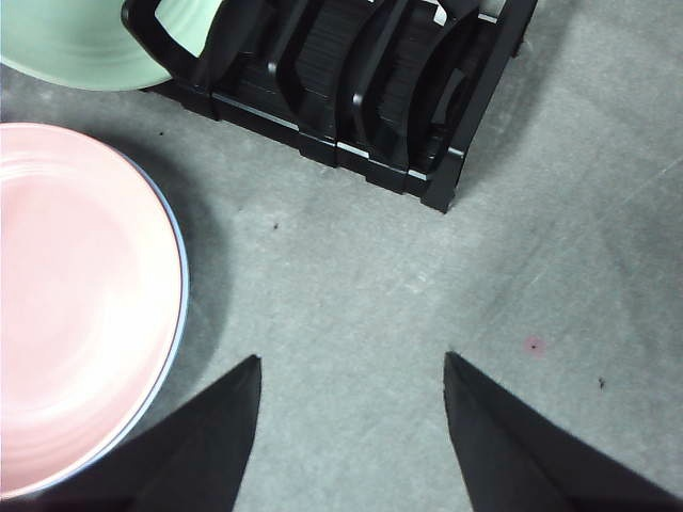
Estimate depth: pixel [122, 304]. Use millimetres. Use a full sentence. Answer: Pixel [122, 304] sits 281 mm from the camera.
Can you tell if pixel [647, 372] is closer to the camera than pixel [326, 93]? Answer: Yes
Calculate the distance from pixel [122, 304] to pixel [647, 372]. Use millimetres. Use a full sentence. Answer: The Euclidean distance from pixel [122, 304] to pixel [647, 372] measures 289 mm.
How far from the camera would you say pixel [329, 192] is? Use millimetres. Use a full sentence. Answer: The image puts pixel [329, 192] at a depth of 285 mm.
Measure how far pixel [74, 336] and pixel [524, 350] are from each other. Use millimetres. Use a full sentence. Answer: Between pixel [74, 336] and pixel [524, 350], the distance is 252 mm.
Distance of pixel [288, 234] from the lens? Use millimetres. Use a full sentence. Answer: Along the camera's viewing axis, pixel [288, 234] is 283 mm out.
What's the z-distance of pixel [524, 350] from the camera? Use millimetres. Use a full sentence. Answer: Pixel [524, 350] has a depth from the camera of 257 mm.
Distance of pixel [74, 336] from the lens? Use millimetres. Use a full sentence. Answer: Looking through the camera, pixel [74, 336] is about 278 mm away.
